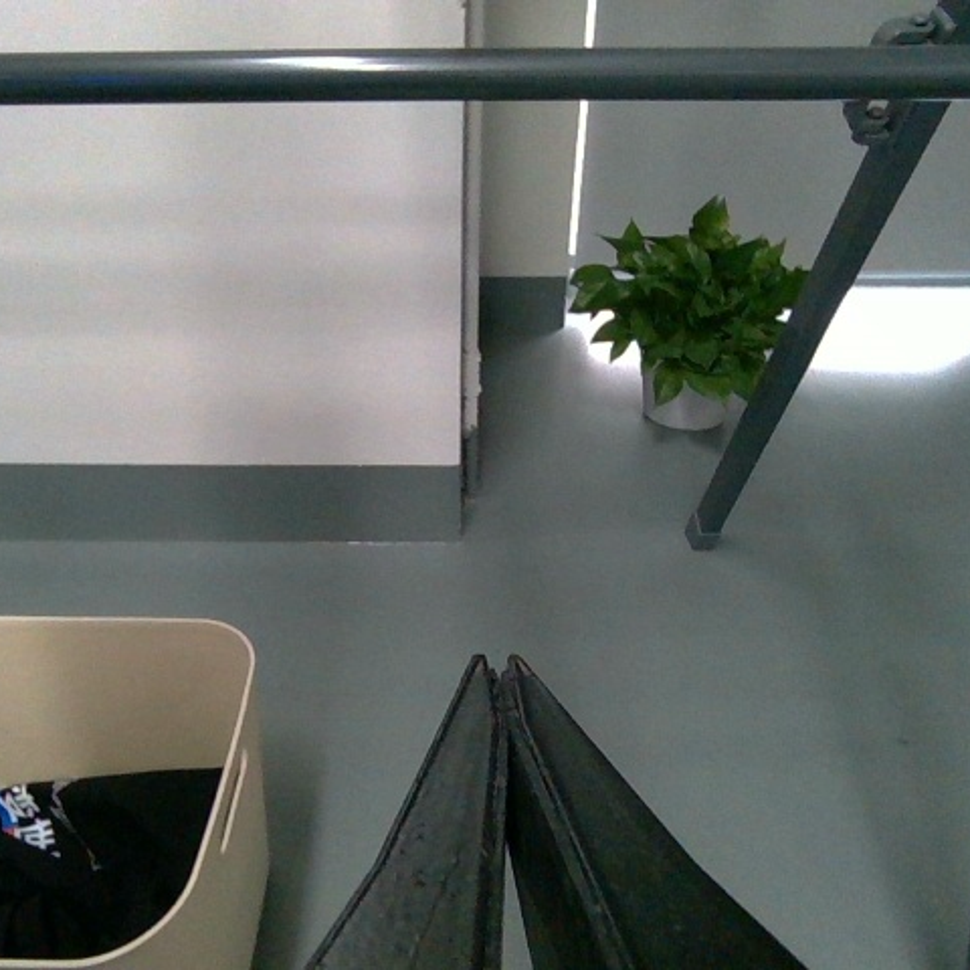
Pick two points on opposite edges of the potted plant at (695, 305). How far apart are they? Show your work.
True span ~ 28.0 cm
Endpoints: (639, 346), (782, 245)
Span in the image = sqrt((782 - 639)**2 + (346 - 245)**2) = 175 px
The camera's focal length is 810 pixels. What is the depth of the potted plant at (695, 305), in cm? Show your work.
Distance from the camera = focal length * true span / span in the image = 810 * 28.0 / 175 = 129.6 cm
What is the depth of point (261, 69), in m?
0.394
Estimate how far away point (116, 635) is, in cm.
58.8
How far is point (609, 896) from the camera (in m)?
0.063
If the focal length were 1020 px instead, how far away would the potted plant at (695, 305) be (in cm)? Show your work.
Distance from the camera = focal length * true span / span in the image = 1020 * 28.0 / 175 = 163.2 cm
